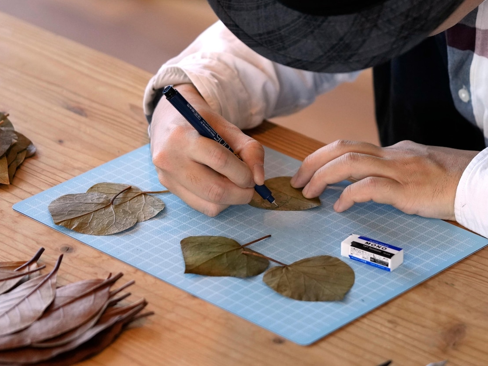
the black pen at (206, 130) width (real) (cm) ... 1
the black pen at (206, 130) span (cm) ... 15
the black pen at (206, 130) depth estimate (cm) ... 99
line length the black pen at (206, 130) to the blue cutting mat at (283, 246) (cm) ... 14
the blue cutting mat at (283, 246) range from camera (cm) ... 93
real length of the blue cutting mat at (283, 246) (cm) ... 41
